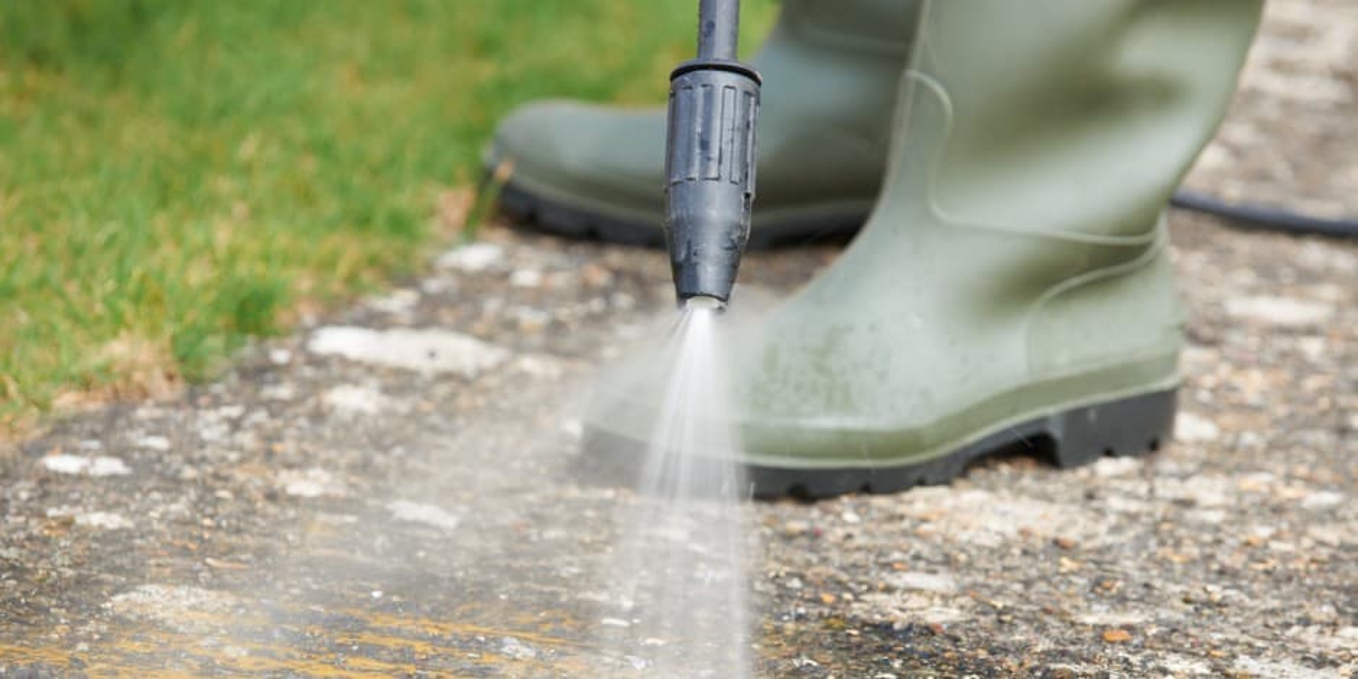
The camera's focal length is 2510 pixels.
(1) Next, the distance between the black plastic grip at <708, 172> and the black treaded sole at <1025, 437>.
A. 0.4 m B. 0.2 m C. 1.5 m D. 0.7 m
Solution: A. 0.4 m
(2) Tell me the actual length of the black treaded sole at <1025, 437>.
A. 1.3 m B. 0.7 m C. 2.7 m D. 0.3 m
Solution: D. 0.3 m
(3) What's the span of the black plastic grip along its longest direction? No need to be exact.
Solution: 0.1 m
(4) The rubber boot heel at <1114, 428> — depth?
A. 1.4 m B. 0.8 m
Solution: A. 1.4 m
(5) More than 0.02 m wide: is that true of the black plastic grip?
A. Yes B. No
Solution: A. Yes
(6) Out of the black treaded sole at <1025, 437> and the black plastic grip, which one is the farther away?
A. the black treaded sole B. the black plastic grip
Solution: A. the black treaded sole
